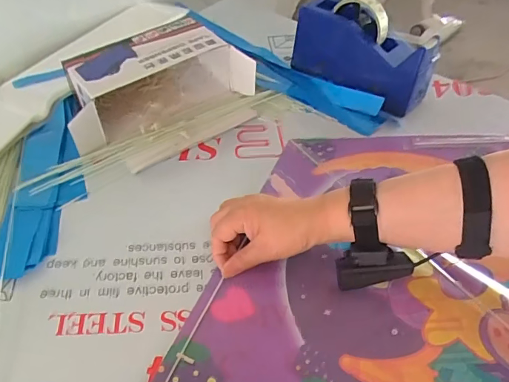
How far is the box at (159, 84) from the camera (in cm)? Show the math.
Edges: (69, 131), (254, 61)
Real size ≈ 27.7 cm
Apparent size = √((254 − 69)² + (131 − 61)²) = 198 px
Focal length ≈ 420 px
Distance = focal length × real size / apparent size = 420 × 27.7 / 198 = 58.8 cm
